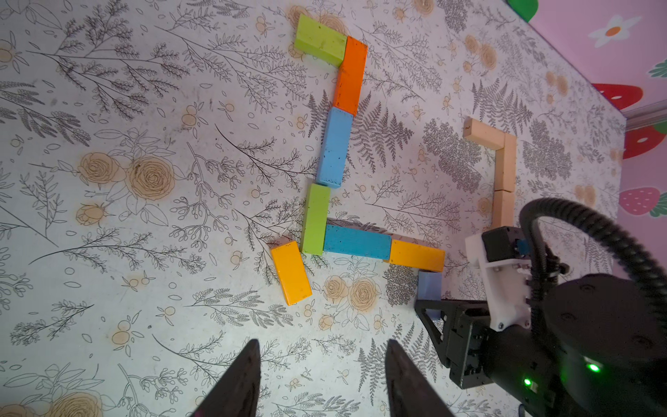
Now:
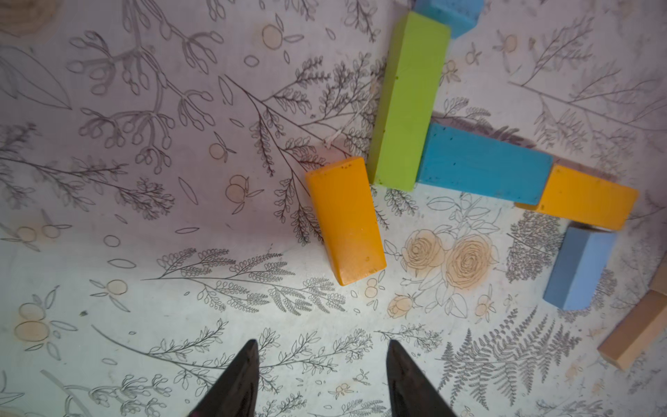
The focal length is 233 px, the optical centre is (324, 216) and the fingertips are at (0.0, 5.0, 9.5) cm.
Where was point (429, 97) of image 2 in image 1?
[324, 214]
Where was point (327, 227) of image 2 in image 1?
[281, 275]
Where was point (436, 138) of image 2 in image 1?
[329, 230]
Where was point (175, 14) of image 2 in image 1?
[217, 188]
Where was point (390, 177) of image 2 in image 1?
[310, 249]
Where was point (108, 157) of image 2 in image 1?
[179, 245]
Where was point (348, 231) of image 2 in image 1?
[290, 275]
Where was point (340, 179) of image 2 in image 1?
[286, 251]
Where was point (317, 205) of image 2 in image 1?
[276, 264]
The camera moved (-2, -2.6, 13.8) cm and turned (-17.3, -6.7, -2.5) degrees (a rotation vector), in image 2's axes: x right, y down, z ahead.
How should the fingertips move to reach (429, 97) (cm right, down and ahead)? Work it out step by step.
Same point in image 1: (324, 214)
Lens distortion: small
With the camera's turn undone = (324, 214) rotated by (17.3, 6.7, 2.5) degrees = (354, 142)
Disparity in x = 354 - 429 = -75 px
Pixels from centre = 354 - 324 = 30 px
Depth = (focal length × move right - pixels from centre × move ahead) / disparity = (233 × (-2) - 30 × 13.8) / (-75) = (-466 - 414) / (-75) = -880 / (-75) = 11.7 cm
Right of the camera ≈ 5.3 cm
Down from the camera ≈ -5.6 cm
Offset = (right, down, depth) - fingertips = (5.3, -5.6, 11.7) - (0.0, 5.0, 9.5) = (5.3, -10.6, 2.2) cm
Between the fingers? no
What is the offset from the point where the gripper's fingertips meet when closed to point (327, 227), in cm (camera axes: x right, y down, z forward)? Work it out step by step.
Same point in image 1: (281, 275)
Lens distortion: small, but non-square pixels can throw off triangulation
Estimated depth ≈ 11.7 cm
Right of the camera = (x - centre x) × depth / focal length = (327 - 324) × 11.7 / 233 = 0.2 cm
Down from the camera = (y - centre y) × depth / focal length = (227 - 216) × 11.7 / 233 = 0.6 cm
Offset = (right, down, depth) - fingertips = (0.2, 0.6, 11.7) - (0.0, 5.0, 9.5) = (0.2, -4.4, 2.2) cm
Between the fingers? no
